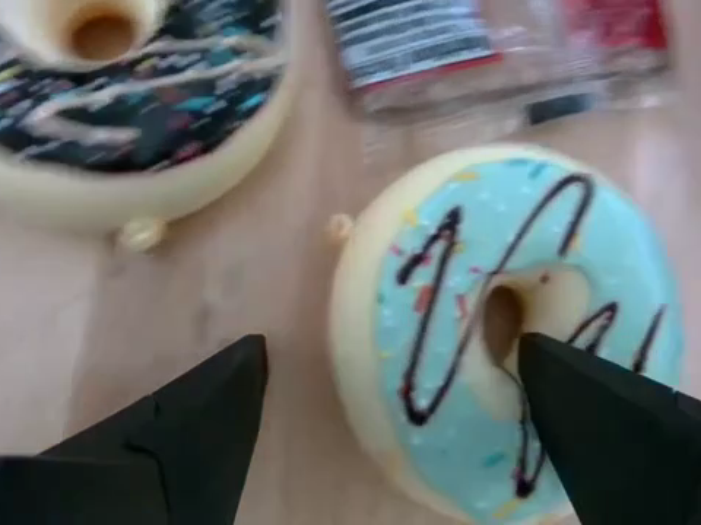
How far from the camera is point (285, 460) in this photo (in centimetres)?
10.8

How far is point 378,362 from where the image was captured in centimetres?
8.8

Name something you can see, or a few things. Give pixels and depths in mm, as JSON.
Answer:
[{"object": "chocolate drizzle", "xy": [469, 333], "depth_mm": 92}, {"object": "chocolate-iced donut", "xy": [92, 101], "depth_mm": 83}]

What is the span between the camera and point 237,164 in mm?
94

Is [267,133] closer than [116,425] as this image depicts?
No

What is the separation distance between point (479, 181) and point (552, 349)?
0.036 m

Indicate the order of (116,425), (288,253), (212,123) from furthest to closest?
(288,253) > (212,123) > (116,425)

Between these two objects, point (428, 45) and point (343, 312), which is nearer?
point (343, 312)

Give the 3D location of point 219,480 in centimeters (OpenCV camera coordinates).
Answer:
(-2.2, 3.7, 7.9)

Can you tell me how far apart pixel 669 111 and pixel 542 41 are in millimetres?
43

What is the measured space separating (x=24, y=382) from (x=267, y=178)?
7.0 centimetres

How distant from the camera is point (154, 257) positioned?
0.352ft

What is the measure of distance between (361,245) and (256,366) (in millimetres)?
33

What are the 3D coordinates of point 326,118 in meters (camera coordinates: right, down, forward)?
(-0.006, -0.035, 0.116)

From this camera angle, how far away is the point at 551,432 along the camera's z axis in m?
0.092

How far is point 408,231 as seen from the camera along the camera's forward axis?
90mm

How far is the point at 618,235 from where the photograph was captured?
0.099 m

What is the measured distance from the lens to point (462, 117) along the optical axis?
122 millimetres
